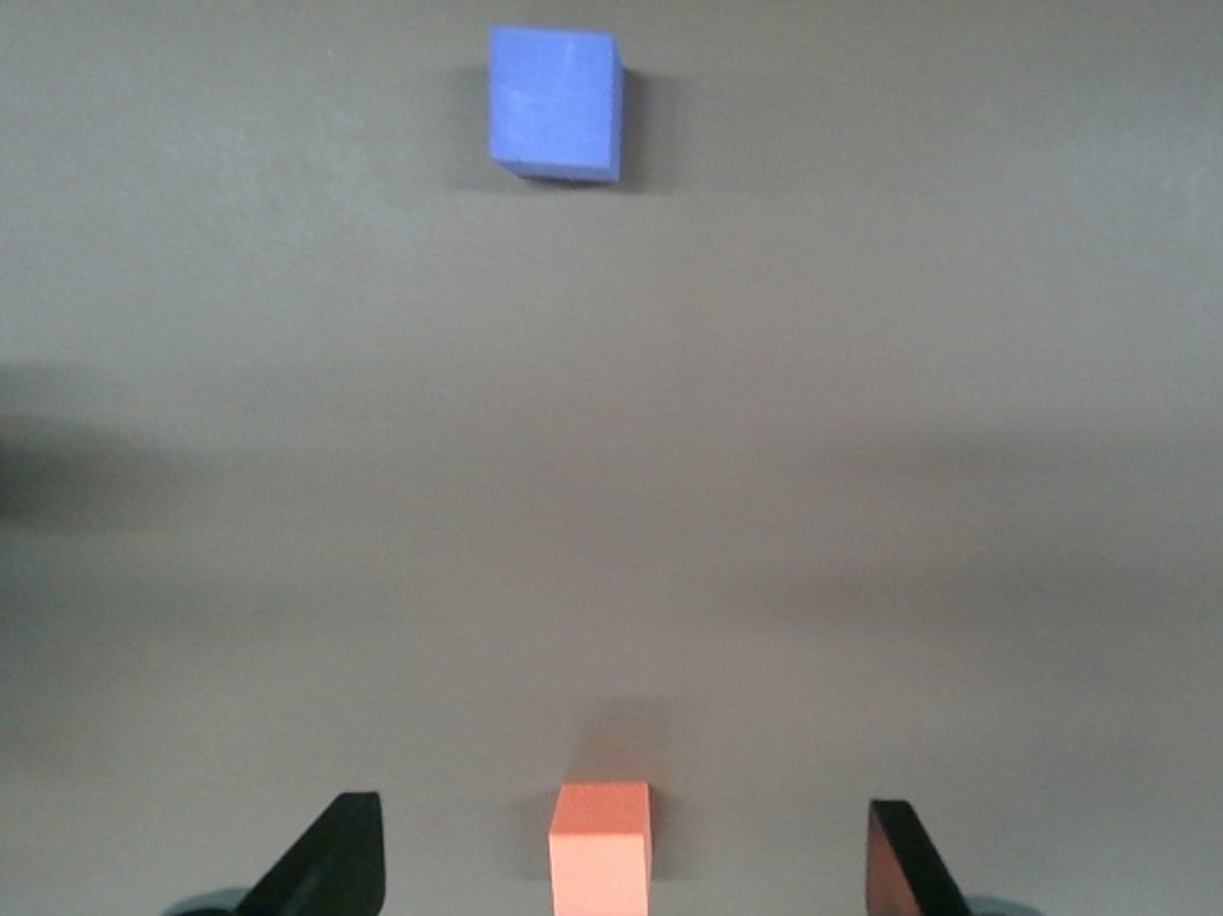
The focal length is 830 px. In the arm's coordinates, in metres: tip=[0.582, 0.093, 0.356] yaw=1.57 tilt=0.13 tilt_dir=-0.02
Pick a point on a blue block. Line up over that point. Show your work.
Blue block: at (557, 84)
Going straight down, the gripper lands at: (665, 470)
Gap right in the picture ≈ -0.048 m
Gap up in the picture ≈ 0.204 m
Picture right, in the arm's axes = (cos(yaw), sin(yaw)) = (cos(1.57), sin(1.57)) = (0.001, 1.000)
Picture up, in the arm's axes = (-sin(yaw), cos(yaw)) = (-1.000, 0.001)
Move = gap right × picture right + gap up × picture up = -0.048 × (0.001, 1.000) + 0.204 × (-1.000, 0.001) = (-0.204, -0.048) m
Goal = tip + move = (0.582, 0.093) + (-0.204, -0.048) = (0.378, 0.045) m
Length of the move = √((-0.204)² + (-0.048)²) = 0.210 m
Lined up before moving (within 0.02 m)? 0.210 ≥ 0.02, so no
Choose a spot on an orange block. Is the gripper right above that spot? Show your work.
Orange block: at (599, 831)
Going straight down, the gripper lands at: (665, 470)
Gap right in the picture ≈ -0.044 m
Gap up in the picture ≈ -0.225 m
Picture right, in the arm's axes = (cos(yaw), sin(yaw)) = (cos(1.57), sin(1.57)) = (0.001, 1.000)
Picture up, in the arm's axes = (-sin(yaw), cos(yaw)) = (-1.000, 0.001)
Move = gap right × picture right + gap up × picture up = -0.044 × (0.001, 1.000) + (-0.225) × (-1.000, 0.001) = (0.225, -0.044) m
Goal = tip + move = (0.582, 0.093) + (0.225, -0.044) = (0.807, 0.049) m
Length of the move = √(0.225² + (-0.044)²) = 0.229 m
Lined up (within 0.02 m)? 0.229 ≥ 0.02, so no
